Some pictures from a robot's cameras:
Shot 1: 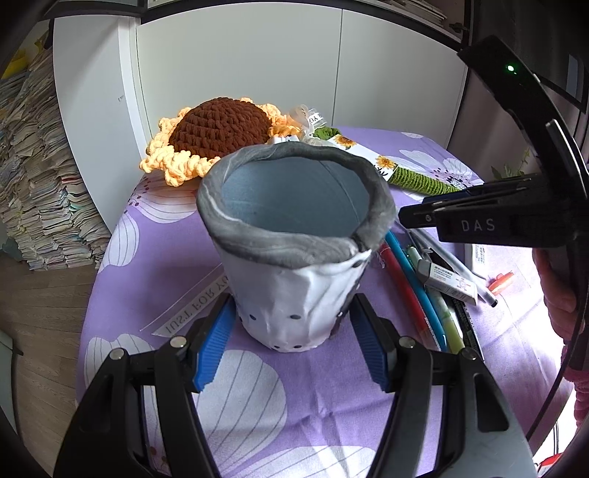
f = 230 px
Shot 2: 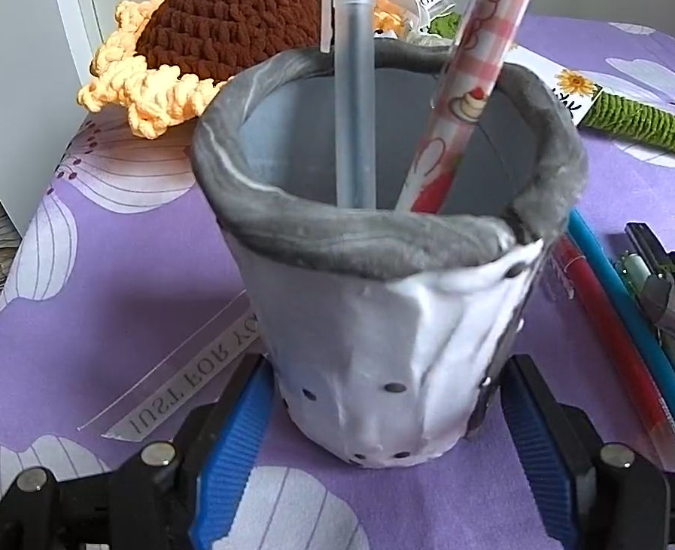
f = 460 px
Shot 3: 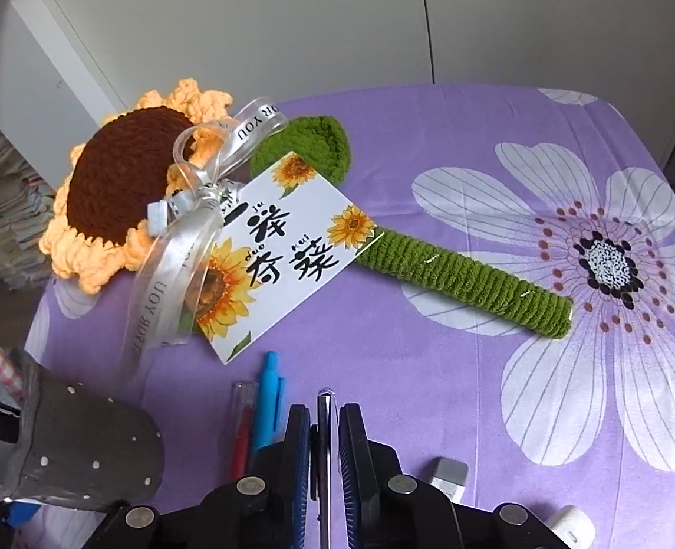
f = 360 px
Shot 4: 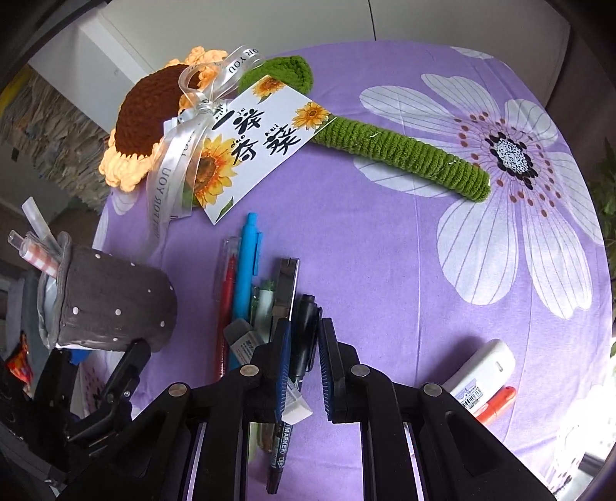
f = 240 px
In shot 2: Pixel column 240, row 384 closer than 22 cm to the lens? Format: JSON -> {"estimate": true}
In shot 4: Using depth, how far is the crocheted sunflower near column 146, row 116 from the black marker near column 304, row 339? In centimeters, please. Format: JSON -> {"estimate_cm": 24.9}
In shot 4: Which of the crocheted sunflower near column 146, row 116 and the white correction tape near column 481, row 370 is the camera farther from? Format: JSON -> {"estimate": "crocheted sunflower"}
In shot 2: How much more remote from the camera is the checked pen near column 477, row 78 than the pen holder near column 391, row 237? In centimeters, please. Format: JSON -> {"estimate_cm": 2.6}
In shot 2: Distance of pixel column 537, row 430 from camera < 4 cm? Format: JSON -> {"estimate": false}
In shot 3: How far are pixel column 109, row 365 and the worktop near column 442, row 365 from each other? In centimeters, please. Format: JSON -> {"estimate_cm": 22.3}
